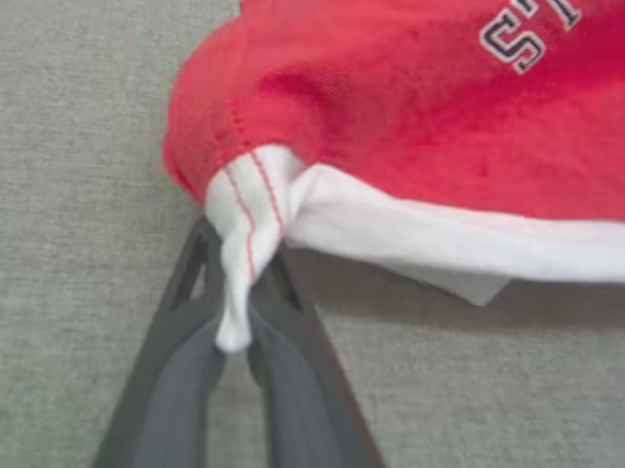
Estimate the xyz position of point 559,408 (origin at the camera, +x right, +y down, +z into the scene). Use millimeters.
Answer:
(57, 40, 131)

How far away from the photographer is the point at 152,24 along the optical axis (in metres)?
0.179

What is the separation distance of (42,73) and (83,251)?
6.9 centimetres

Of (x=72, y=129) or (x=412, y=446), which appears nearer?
(x=412, y=446)

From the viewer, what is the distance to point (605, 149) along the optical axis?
14.0 centimetres

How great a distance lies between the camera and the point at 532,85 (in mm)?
135

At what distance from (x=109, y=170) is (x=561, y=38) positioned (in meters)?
0.118

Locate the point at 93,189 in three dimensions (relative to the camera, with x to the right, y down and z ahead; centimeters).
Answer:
(-5.7, -1.2, 13.1)

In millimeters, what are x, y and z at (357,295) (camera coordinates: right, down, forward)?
(11, 15, 133)

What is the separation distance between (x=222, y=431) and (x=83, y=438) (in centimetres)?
2.7

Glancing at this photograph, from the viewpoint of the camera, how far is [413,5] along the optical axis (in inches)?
4.34

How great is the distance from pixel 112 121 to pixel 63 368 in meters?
0.073

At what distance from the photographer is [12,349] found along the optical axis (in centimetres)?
10.5

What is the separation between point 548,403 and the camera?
0.429ft

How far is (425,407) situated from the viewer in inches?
4.81

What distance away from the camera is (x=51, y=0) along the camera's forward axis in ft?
0.575

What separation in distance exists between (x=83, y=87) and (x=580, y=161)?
0.139 meters

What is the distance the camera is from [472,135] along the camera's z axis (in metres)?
0.132

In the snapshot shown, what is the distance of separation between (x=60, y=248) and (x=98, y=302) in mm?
17

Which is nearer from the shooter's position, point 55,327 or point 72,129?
point 55,327

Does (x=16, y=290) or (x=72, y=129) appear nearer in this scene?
(x=16, y=290)
